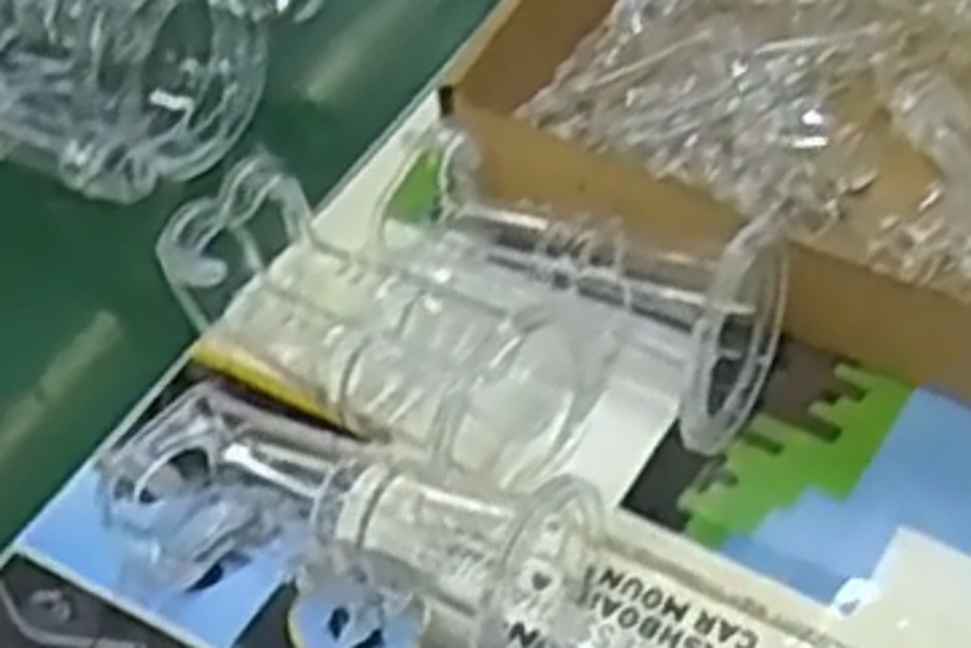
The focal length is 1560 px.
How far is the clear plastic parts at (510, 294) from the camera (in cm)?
50.0
